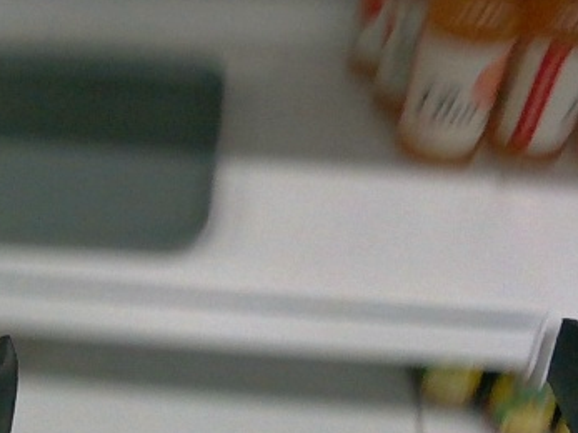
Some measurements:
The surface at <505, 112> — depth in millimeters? 520 mm
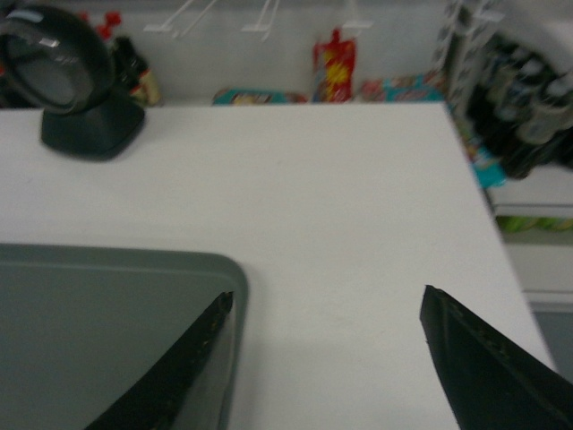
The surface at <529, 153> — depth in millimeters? 739 mm
